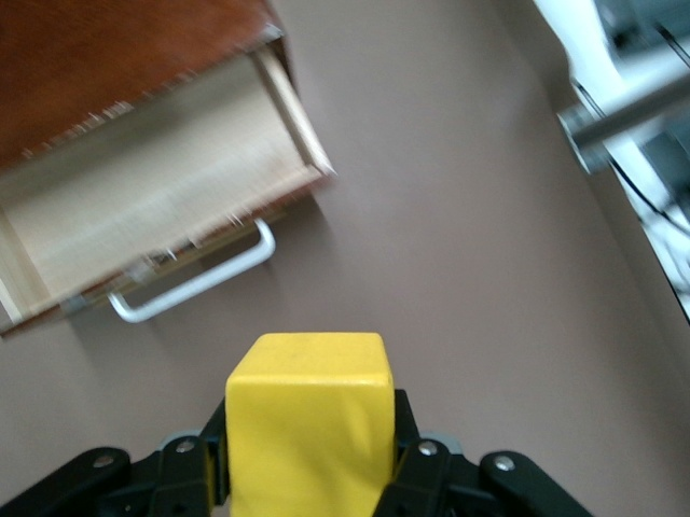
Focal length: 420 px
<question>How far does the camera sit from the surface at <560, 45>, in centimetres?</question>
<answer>I'd say 57 centimetres.</answer>
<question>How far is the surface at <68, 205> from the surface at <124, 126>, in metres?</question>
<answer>0.10 metres</answer>
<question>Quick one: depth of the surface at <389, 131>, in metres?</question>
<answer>The camera is 0.56 metres from the surface at <389, 131>.</answer>
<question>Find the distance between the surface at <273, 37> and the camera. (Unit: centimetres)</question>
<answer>It's 35 centimetres away.</answer>
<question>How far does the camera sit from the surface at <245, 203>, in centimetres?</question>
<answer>The depth is 41 centimetres.</answer>
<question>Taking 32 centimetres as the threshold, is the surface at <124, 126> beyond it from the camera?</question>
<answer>yes</answer>
